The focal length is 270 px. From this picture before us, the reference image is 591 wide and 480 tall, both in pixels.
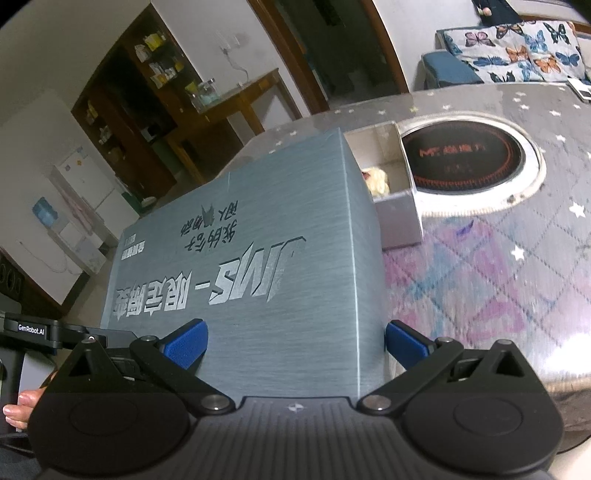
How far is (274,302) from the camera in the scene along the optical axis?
0.123 metres

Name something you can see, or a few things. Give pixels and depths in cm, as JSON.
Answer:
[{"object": "round cooktop", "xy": [462, 159], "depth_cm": 32.8}, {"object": "yellow plush toy", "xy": [377, 179], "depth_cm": 31.0}]

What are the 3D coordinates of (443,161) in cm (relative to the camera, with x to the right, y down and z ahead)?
(21.7, -13.6, 34.2)

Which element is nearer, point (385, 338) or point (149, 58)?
point (385, 338)

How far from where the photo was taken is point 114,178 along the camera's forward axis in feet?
10.275

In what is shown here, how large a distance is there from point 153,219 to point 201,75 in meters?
2.542

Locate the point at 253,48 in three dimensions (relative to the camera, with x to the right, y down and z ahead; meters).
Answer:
(-0.342, -1.692, 1.779)

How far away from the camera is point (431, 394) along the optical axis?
2.07 inches

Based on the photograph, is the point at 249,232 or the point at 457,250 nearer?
the point at 249,232

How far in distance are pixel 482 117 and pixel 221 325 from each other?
537mm

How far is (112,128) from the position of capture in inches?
110.55

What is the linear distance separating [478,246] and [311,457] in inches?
10.35

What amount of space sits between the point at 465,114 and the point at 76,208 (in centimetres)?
394.6

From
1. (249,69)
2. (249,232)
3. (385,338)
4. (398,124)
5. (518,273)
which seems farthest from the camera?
(249,69)

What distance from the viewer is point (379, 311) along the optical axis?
132mm

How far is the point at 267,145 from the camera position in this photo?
0.704 metres

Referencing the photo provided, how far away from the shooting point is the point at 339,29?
8.098 ft

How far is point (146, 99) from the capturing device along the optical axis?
2.971 metres
